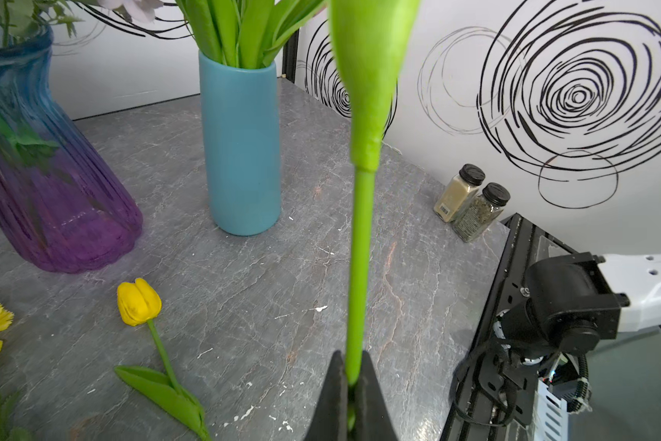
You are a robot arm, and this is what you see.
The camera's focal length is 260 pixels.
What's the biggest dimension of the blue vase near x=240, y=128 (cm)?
20.7 cm
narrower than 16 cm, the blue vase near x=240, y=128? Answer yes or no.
Yes
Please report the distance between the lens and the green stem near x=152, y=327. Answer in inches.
10.5 in
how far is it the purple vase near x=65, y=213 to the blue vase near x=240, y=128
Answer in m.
0.183 m
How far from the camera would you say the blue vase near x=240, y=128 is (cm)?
26.9 cm
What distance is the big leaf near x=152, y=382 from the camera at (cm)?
24.0 cm
